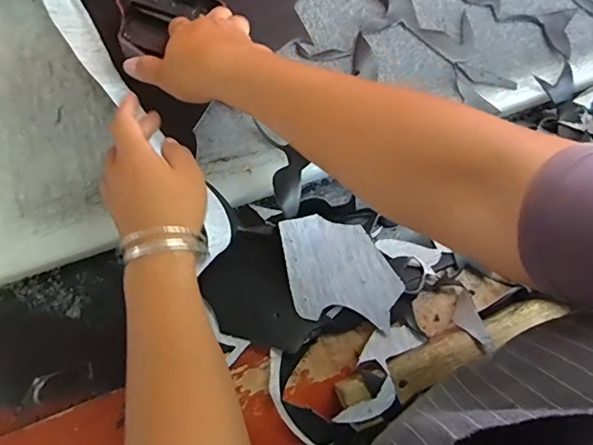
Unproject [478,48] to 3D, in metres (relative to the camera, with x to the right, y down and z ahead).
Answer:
(0.205, -0.196, 0.535)

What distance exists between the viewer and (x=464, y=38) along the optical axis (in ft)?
1.762

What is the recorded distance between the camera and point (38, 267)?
0.453m

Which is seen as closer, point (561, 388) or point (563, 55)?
point (561, 388)

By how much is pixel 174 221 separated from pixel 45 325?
203 millimetres

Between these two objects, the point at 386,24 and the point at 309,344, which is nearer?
the point at 309,344

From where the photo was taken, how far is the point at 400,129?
0.312 m

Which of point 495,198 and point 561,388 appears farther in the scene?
point 495,198

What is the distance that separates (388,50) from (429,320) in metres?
0.294

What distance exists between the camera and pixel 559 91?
1.730ft

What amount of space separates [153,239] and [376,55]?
1.057 feet

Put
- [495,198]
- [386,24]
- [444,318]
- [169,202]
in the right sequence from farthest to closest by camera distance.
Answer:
[386,24], [444,318], [169,202], [495,198]

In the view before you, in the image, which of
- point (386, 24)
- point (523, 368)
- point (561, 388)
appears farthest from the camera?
point (386, 24)

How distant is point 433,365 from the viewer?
1.389 feet

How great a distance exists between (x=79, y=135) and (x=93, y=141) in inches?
0.61

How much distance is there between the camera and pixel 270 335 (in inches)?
17.63

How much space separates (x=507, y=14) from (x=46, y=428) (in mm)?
648

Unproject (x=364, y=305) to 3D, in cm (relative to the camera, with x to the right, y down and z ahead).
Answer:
(6.6, 8.1, 45.9)

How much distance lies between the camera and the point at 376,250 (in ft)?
1.544

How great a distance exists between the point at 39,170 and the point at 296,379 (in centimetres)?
32.0

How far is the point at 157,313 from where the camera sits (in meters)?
0.337

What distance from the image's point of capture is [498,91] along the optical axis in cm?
51.9

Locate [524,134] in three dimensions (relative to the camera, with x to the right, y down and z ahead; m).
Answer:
(0.143, -0.055, 0.298)
